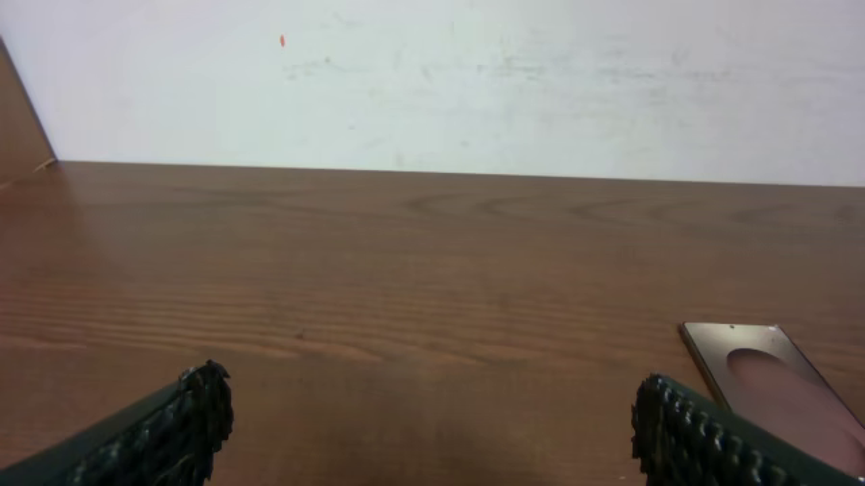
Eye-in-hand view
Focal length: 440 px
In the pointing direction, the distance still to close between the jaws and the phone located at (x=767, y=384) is 160 millimeters.
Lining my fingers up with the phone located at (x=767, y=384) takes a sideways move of 233 millimeters right.
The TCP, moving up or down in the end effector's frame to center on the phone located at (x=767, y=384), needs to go 150 millimeters down.
